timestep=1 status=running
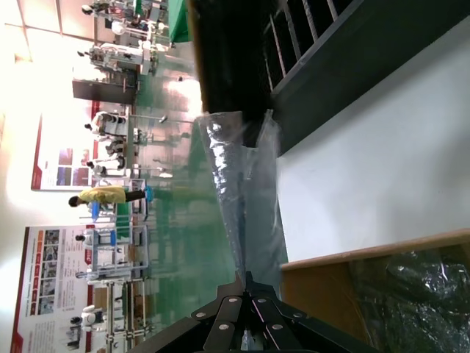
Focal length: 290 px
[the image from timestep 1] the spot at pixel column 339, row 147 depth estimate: 0.5 meters.
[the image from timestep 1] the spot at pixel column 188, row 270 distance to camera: 3.9 meters.
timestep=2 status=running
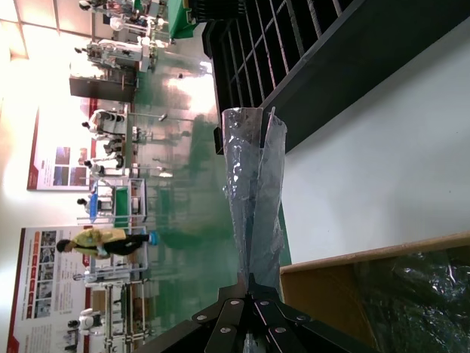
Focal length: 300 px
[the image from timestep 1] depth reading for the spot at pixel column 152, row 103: 6.1 meters.
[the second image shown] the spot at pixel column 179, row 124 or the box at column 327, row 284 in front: The box at column 327, row 284.
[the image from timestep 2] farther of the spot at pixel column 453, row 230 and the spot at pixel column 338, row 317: The spot at pixel column 338, row 317.
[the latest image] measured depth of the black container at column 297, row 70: 0.4 meters.
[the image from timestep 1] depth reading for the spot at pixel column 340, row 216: 0.5 meters.
